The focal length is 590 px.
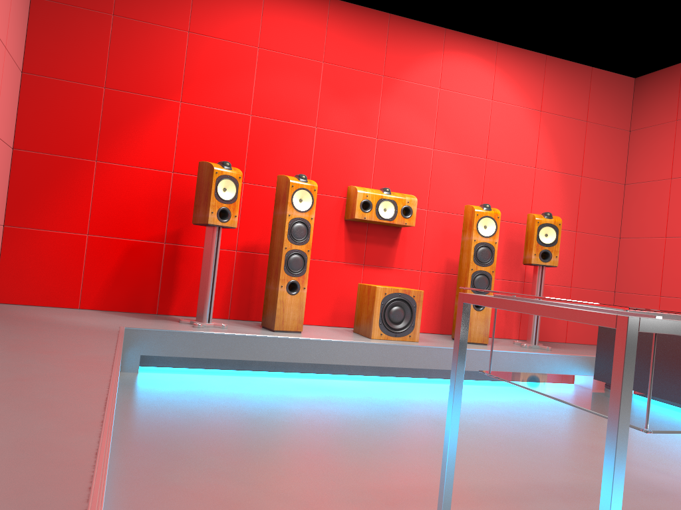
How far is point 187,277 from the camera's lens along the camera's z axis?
4167mm

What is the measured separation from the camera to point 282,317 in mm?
3828

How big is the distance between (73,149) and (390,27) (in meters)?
2.54

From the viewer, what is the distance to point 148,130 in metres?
4.07

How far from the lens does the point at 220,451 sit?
2128 millimetres

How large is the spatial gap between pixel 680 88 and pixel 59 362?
16.9ft

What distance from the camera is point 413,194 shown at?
474 cm

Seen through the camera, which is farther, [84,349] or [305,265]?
[305,265]

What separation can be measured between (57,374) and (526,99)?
172 inches

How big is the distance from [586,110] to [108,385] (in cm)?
482

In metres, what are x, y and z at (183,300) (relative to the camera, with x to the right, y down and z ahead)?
(-1.11, 0.32, 4.16)

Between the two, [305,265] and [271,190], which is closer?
[305,265]

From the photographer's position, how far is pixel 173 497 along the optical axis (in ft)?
5.55

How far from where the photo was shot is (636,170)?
535cm

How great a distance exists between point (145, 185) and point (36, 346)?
185 centimetres

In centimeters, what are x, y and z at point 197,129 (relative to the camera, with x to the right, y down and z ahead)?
(-101, -89, 418)

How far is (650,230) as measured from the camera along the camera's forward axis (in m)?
5.13

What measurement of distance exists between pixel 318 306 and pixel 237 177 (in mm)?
1254

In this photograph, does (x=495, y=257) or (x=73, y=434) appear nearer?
(x=73, y=434)

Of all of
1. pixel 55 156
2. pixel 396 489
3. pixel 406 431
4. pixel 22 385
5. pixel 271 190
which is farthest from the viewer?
pixel 271 190

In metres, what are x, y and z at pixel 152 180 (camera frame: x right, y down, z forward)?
(-1.30, -0.52, 4.08)

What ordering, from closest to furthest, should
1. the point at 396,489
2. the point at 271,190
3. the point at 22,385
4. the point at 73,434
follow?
the point at 73,434 → the point at 22,385 → the point at 396,489 → the point at 271,190

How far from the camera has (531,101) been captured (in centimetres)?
510
